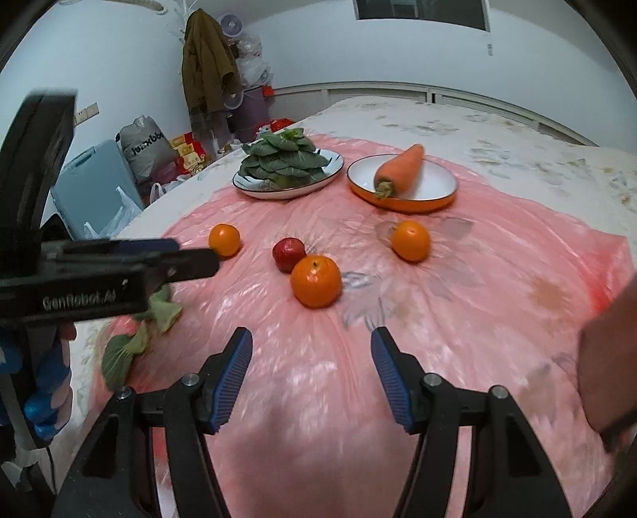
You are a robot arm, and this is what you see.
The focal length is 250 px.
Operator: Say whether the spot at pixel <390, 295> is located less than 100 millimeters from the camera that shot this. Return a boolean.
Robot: False
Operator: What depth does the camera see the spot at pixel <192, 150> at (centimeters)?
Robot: 146.3 centimeters
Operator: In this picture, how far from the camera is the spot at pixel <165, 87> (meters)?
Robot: 1.092 meters
